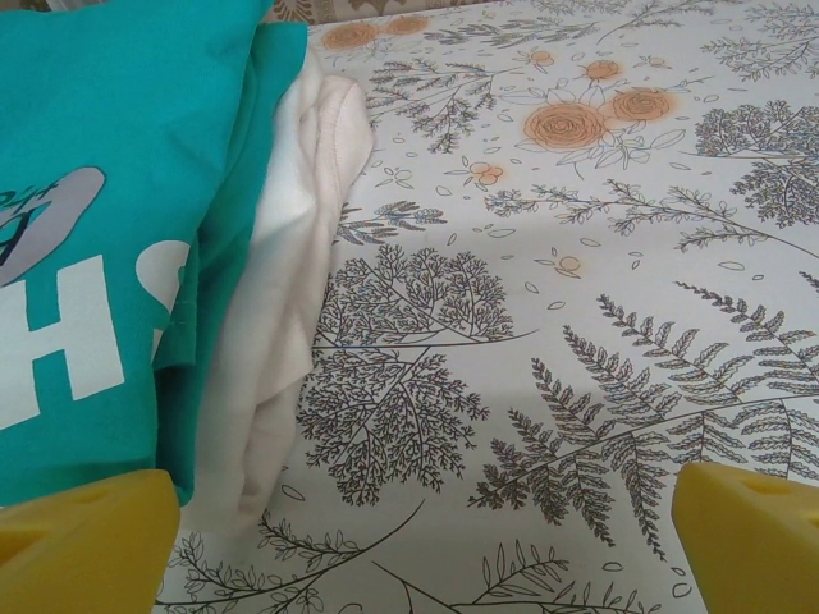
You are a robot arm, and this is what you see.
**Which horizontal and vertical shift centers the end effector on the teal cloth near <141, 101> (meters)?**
left: 0.085 meters; up: 0.063 meters

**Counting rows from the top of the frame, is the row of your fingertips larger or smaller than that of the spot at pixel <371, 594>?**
smaller

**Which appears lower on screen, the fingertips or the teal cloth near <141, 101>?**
the fingertips

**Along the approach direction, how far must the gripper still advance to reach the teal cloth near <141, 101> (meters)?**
about 0.092 meters

